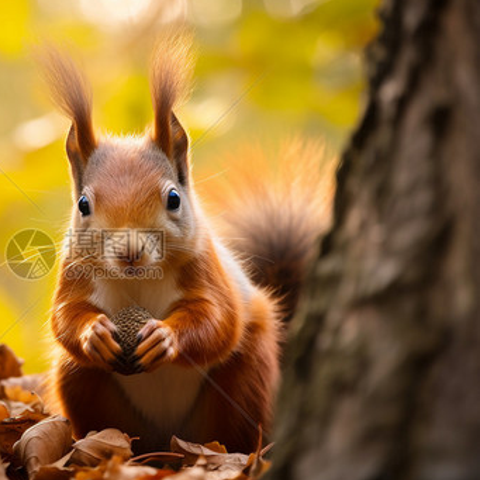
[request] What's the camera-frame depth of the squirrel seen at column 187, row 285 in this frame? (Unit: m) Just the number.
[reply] 0.596
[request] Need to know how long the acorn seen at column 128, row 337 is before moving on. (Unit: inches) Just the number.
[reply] 1.3
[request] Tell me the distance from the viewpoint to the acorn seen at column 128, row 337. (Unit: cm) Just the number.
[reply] 56.2
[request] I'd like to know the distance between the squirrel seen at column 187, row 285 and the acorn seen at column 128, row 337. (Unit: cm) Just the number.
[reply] 5.3
